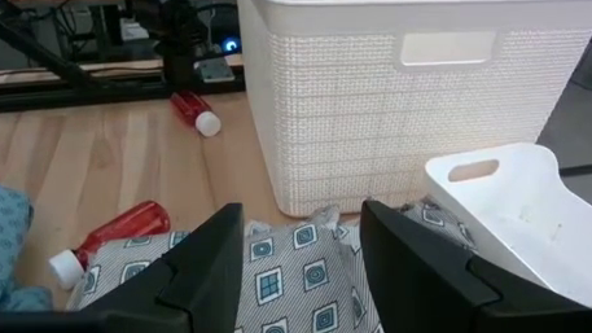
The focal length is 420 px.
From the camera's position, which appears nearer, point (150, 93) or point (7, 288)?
point (7, 288)

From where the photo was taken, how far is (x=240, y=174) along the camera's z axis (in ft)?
1.638

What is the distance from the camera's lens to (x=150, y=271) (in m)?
0.068

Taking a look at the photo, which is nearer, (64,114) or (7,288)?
(7,288)

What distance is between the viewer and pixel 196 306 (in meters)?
0.061

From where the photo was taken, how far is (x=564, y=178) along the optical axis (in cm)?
207.2

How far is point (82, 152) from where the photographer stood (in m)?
0.524

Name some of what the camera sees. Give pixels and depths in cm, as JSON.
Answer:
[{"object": "grey cloth", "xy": [299, 280], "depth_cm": 27.0}]

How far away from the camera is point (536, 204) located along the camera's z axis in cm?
43.2

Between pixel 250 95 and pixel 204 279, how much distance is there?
57.1cm

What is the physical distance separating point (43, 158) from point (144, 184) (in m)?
0.150

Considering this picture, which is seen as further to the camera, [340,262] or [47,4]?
[47,4]

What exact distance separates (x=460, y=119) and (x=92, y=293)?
1.093 feet

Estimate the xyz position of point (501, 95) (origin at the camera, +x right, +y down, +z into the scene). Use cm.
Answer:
(18.4, -6.4, 38.7)

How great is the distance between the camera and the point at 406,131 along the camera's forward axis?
0.391 m

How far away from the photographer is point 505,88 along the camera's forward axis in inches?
15.12

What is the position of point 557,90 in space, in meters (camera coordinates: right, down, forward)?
(0.241, -0.071, 0.399)

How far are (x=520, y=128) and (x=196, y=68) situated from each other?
49.5cm
